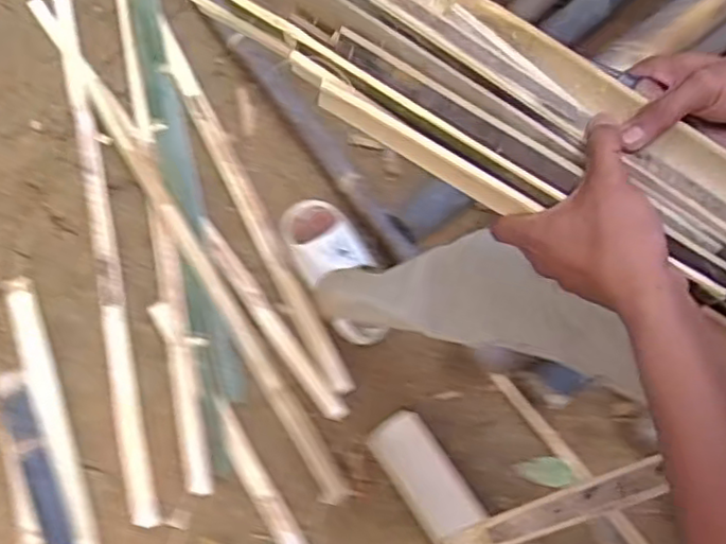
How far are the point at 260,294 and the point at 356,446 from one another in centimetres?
32.0

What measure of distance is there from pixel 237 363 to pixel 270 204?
0.302 m

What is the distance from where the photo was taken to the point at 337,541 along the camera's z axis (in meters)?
1.197

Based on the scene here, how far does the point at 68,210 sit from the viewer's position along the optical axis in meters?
1.293

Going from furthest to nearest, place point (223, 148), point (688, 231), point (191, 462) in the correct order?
point (223, 148) → point (191, 462) → point (688, 231)

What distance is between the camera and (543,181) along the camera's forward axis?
46.0 cm

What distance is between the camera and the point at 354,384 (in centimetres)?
121.5

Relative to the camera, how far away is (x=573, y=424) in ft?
4.092

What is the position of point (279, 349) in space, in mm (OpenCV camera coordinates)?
(-151, 137, 1232)

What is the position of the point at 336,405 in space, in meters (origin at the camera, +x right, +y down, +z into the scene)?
(-0.049, 0.234, 1.220)

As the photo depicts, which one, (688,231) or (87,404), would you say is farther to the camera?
(87,404)

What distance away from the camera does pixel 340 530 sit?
120.0cm

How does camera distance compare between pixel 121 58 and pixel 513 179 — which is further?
pixel 121 58

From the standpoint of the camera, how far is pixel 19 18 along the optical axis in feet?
4.505

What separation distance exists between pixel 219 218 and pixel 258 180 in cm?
10.4

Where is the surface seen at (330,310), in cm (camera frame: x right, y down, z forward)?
(-5.2, 5.8, 106.6)

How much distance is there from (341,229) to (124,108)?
0.528 meters

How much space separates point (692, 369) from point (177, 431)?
962mm

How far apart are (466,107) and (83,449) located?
1.007 metres

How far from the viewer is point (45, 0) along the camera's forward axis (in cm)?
138.7

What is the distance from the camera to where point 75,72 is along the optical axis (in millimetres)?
1338

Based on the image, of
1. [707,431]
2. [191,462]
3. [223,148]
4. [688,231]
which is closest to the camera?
[707,431]

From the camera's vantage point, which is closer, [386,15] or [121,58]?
[386,15]
